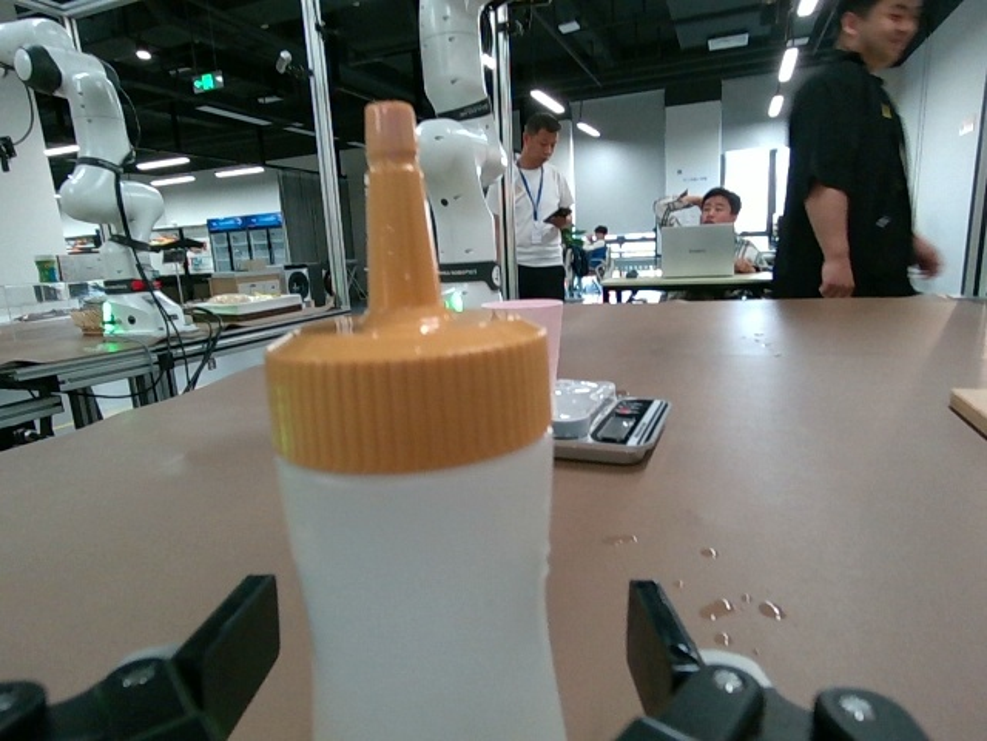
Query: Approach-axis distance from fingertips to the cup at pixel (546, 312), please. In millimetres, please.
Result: ~369 mm
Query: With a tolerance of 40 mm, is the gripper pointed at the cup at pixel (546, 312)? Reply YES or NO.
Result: NO
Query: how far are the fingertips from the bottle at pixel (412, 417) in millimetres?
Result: ~91 mm
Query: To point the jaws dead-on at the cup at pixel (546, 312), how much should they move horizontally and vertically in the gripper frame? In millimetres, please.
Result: right 57 mm, then up 71 mm
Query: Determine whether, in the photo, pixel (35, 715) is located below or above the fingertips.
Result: below
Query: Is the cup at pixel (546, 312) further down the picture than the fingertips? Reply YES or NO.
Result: NO
